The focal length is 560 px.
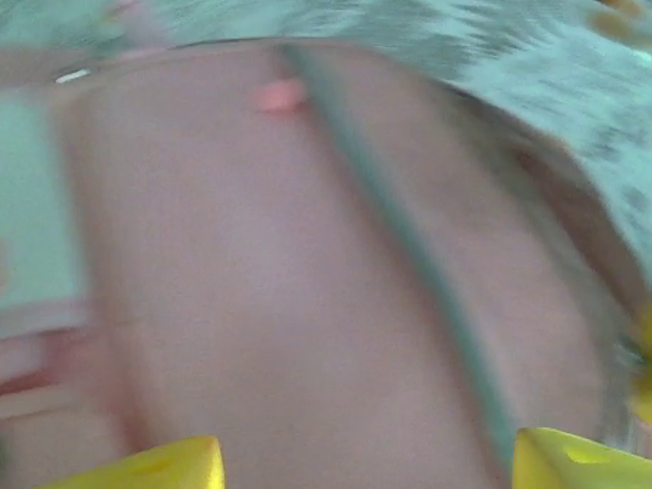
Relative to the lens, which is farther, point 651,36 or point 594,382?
point 651,36

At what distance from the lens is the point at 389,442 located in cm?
16.7

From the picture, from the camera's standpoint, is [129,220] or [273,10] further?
[273,10]

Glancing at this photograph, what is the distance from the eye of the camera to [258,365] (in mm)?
176

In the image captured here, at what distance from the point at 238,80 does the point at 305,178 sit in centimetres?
5.9

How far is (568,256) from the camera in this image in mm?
205

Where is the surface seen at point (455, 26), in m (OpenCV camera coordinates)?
(0.105, -0.177, 0.450)

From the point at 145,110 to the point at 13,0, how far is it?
26.4 centimetres

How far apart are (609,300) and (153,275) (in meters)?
0.160

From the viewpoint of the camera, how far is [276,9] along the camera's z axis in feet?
1.433

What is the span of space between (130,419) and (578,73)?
0.420 meters

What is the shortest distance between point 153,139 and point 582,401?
0.181 meters

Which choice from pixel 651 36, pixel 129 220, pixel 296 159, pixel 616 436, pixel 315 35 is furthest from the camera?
pixel 651 36

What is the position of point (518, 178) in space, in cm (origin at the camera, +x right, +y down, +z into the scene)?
(7.9, -2.7, 22.4)

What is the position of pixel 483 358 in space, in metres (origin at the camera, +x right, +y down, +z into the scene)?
(0.052, 0.038, 0.181)

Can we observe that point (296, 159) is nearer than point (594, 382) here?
No

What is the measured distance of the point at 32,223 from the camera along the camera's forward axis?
0.635ft

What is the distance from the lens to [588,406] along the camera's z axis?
0.574 ft

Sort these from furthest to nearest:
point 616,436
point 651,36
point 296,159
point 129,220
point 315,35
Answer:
point 651,36 → point 315,35 → point 296,159 → point 129,220 → point 616,436

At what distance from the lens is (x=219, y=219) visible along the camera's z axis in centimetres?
20.0

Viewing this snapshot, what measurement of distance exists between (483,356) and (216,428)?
3.46 inches

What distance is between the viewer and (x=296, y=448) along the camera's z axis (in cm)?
16.6

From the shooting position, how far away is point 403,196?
8.42 inches
